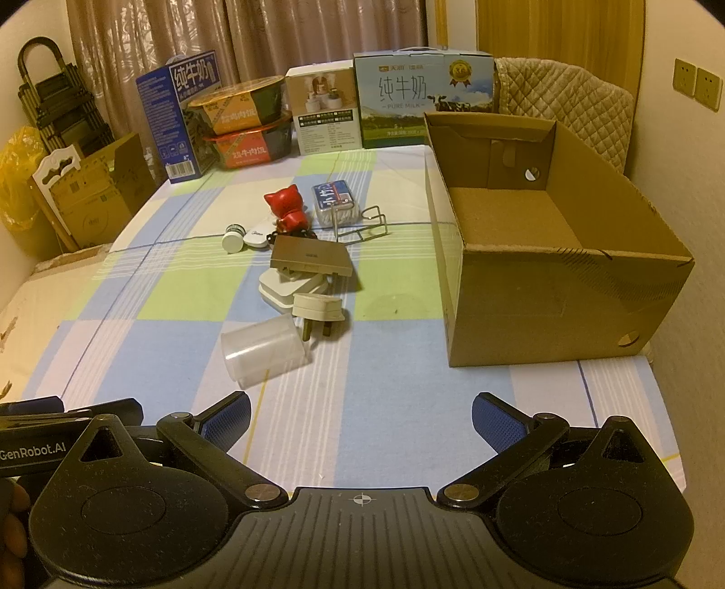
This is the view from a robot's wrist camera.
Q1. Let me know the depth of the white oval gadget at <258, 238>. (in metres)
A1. 0.429 metres

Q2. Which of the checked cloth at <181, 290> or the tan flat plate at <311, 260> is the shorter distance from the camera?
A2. the tan flat plate

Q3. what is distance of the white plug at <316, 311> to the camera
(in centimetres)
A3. 29.6 centimetres

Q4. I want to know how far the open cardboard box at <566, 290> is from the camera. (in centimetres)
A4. 20.5 centimetres

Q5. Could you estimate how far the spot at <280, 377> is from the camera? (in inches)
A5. 11.6 inches

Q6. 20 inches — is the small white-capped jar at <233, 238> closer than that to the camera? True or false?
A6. true

